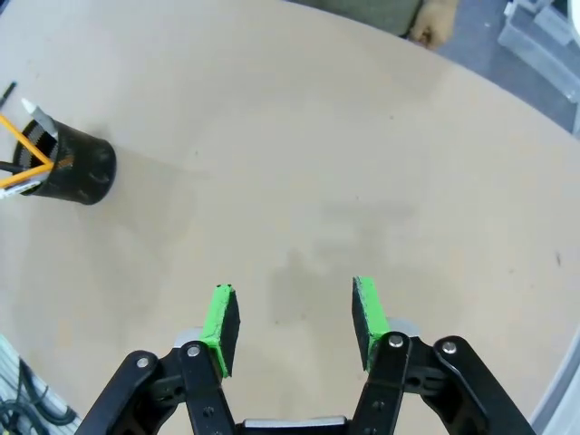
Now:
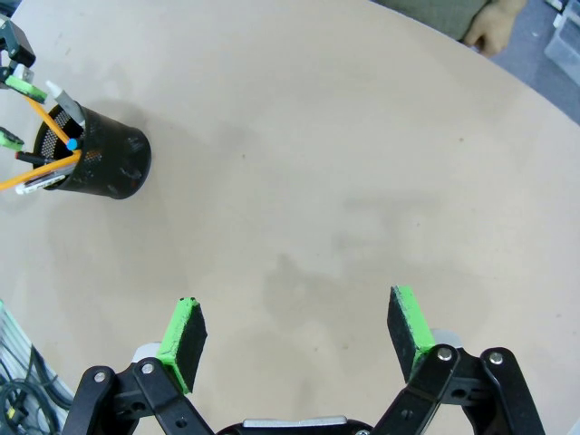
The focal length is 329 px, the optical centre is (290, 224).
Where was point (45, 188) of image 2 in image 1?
[22, 193]
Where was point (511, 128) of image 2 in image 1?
[442, 105]
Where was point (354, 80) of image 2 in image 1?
[292, 78]
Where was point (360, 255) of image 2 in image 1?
[309, 233]
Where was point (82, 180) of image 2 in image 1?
[56, 185]
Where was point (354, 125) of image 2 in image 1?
[294, 118]
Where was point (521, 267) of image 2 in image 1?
[466, 231]
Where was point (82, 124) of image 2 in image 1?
[55, 136]
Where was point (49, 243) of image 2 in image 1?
[29, 255]
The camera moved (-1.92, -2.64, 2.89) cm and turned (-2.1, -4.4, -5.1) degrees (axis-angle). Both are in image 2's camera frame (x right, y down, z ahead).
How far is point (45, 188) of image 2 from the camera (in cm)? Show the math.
Match in image 1: (22, 193)
Lens distortion: too large to triangulate
Estimated depth ~ 24.0 cm
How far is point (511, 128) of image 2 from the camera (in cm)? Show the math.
Match in image 1: (442, 105)
Lens distortion: too large to triangulate
Estimated depth ~ 24.8 cm
